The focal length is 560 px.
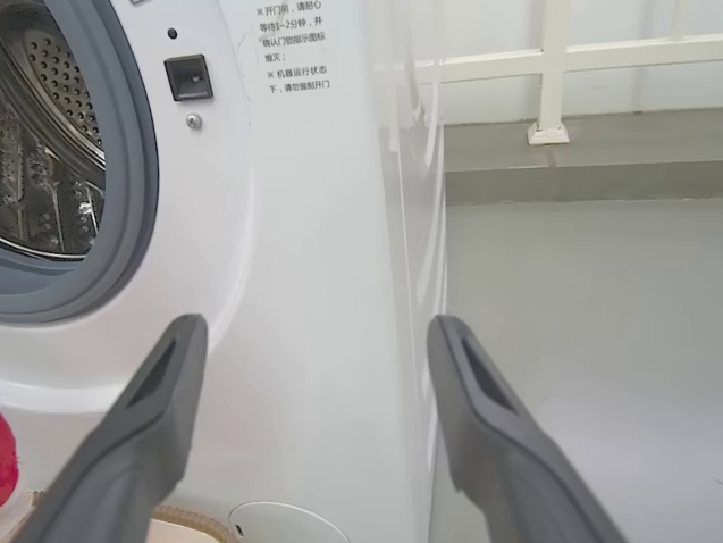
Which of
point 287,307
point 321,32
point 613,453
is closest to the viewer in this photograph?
point 321,32

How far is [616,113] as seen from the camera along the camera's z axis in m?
1.054

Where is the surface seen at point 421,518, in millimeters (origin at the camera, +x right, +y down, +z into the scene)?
(44, 183, 427)

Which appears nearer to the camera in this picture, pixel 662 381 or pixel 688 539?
pixel 688 539

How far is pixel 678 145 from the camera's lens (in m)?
0.936

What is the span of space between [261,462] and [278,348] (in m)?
0.116

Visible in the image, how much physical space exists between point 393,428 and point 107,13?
0.285 metres

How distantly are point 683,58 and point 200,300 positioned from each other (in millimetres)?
890

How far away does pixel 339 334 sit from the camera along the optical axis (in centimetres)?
31.5

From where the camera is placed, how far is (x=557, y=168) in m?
0.937

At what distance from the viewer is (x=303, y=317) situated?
31.2 cm

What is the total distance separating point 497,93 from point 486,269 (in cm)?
37.0

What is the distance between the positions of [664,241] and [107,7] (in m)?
0.819

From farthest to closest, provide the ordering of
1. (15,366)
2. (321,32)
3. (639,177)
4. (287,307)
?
(639,177)
(15,366)
(287,307)
(321,32)

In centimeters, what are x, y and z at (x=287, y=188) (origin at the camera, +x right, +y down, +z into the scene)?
(-3.6, -4.1, 26.6)

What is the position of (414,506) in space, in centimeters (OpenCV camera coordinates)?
(3.7, 16.4, 40.2)

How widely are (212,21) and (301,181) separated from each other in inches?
3.32

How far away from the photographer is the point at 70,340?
0.390m

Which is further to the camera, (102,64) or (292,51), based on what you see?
(102,64)

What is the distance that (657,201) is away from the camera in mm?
922

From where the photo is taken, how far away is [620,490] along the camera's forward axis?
0.546 m

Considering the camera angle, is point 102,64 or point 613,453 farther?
point 613,453

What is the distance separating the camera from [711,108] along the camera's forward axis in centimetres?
102.2
